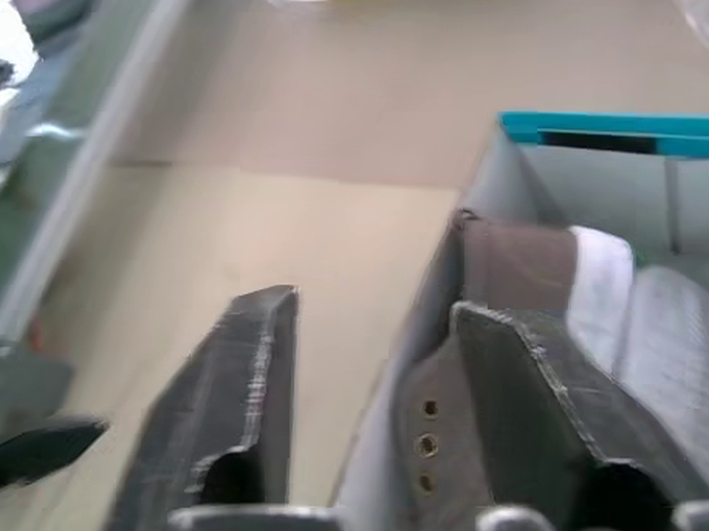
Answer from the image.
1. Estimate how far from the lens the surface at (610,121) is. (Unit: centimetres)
22.7
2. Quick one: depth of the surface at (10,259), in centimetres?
40.8
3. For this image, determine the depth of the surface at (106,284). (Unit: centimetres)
46.0
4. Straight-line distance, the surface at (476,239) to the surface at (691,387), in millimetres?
84
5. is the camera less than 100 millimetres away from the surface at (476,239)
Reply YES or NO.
NO
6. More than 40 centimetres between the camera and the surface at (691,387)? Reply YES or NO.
NO
